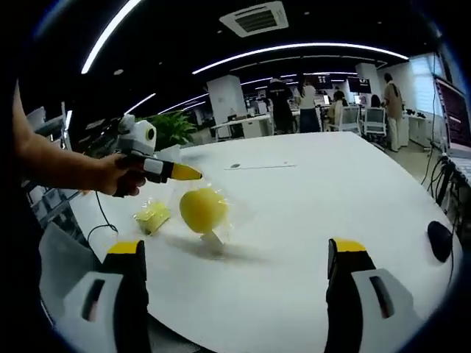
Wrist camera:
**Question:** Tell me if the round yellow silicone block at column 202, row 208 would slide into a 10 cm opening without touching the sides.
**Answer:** yes

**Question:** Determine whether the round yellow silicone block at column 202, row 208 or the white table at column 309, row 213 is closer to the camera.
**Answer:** the round yellow silicone block

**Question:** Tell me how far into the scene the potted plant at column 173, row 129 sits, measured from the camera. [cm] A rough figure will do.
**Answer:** around 80 cm

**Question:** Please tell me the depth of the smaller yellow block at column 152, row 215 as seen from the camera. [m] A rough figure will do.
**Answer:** around 0.35 m

